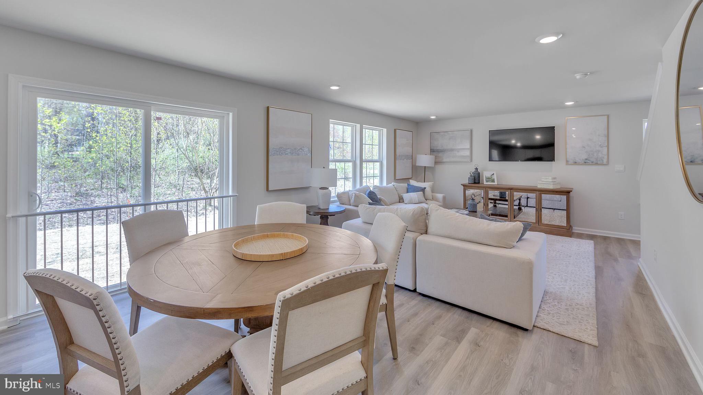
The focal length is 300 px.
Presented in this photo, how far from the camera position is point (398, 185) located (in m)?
6.14

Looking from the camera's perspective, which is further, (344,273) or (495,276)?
(495,276)

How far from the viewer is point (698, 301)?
5.79 feet

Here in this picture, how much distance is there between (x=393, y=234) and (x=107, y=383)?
1.53 m

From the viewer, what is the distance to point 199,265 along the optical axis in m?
1.52

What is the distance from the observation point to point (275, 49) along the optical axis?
2.72 metres

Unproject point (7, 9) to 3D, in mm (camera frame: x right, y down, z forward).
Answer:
(-2282, -1251, 1989)

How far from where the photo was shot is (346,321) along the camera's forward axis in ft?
3.53

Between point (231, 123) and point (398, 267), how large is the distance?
8.50 ft

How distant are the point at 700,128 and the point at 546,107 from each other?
408 centimetres

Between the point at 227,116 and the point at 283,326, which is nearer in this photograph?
the point at 283,326

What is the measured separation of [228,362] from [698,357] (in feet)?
8.94

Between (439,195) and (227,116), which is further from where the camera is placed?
(439,195)

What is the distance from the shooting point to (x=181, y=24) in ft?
7.32

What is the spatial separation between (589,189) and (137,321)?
658 cm

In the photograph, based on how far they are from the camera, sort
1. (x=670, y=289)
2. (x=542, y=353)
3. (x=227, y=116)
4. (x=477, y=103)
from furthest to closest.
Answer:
(x=477, y=103)
(x=227, y=116)
(x=670, y=289)
(x=542, y=353)

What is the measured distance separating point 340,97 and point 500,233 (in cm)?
323

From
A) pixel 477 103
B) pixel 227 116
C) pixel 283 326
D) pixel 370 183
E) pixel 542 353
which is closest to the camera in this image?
pixel 283 326

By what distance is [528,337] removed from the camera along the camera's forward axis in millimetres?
2168

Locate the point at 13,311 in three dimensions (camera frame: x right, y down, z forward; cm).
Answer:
(-262, 88, 232)

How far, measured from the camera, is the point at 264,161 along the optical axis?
159 inches

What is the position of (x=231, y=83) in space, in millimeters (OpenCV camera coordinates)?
(-1449, -1378, 3633)

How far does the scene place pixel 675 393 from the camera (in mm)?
1612
